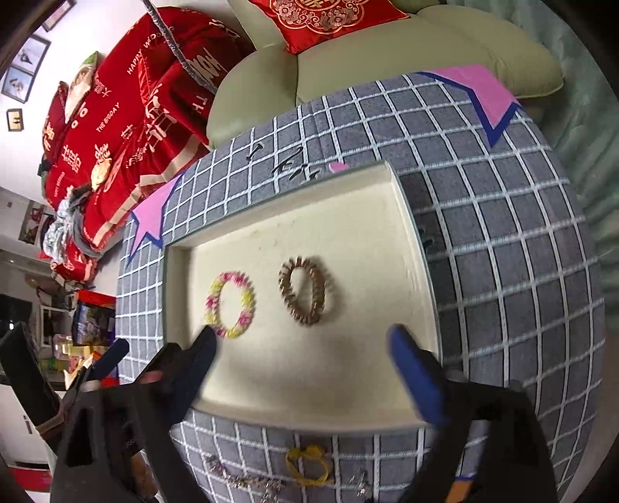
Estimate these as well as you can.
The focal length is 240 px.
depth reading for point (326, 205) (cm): 22.5
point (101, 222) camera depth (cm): 104.0
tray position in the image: (409, 216)
